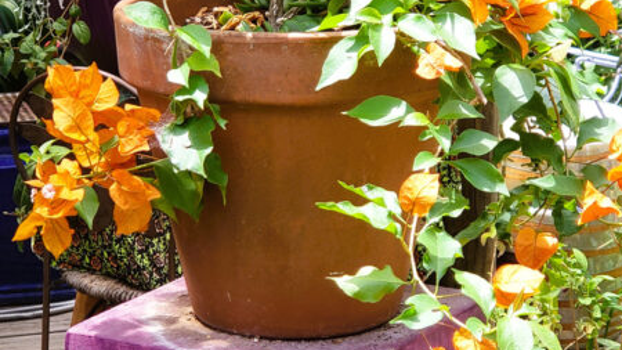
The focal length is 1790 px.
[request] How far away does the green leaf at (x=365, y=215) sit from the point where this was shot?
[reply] ~146 centimetres.
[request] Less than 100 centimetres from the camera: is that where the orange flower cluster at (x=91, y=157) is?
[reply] No.
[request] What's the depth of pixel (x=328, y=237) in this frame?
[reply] ~163 centimetres.
